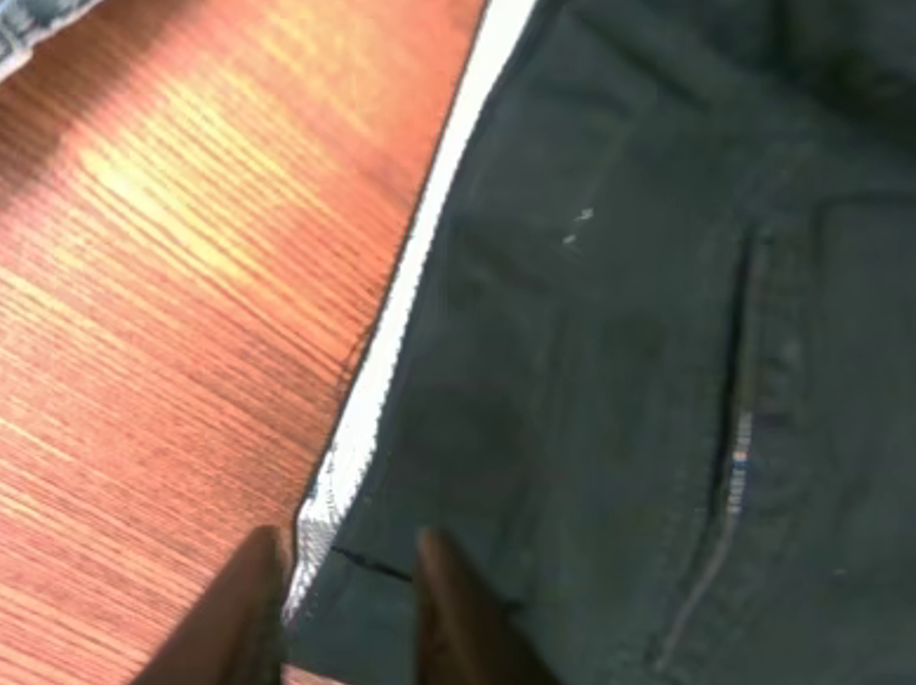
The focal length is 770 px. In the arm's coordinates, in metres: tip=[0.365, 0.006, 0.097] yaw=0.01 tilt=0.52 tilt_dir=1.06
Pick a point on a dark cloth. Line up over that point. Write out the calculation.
Dark cloth: at (745, 434)
Where the gripper would land: (239, 414)
Offset right in the image ≈ 0.140 m
Offset up in the image ≈ -0.007 m
Image right, in the arm's axes = (cos(yaw), sin(yaw)) = (cos(0.01), sin(0.01)) = (1.000, 0.010)
Image up, in the arm's axes = (-sin(yaw), cos(yaw)) = (-0.010, 1.000)
Move = offset right × image right + offset up × image up = 0.140 × (1.000, 0.010) + (-0.007) × (-0.010, 1.000) = (0.140, -0.006) m
Target = tip + move = (0.365, 0.006) + (0.140, -0.006) = (0.505, 0.000) m
Distance to move = √(0.140² + (-0.006)²) = 0.140 m
Already lined up (within 0.02 m)? 0.140 ≥ 0.02, so no
